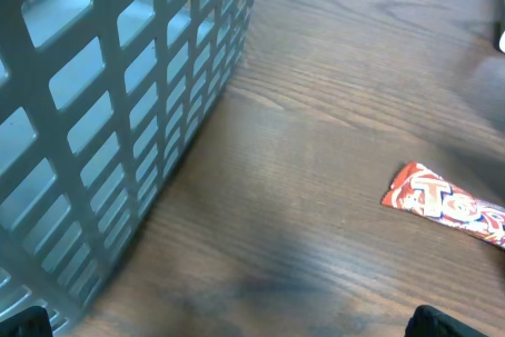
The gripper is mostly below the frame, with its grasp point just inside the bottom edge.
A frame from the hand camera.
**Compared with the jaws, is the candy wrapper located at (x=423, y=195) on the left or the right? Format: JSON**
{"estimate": "right"}

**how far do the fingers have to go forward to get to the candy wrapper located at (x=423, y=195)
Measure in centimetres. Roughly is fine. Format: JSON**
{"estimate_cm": 21}

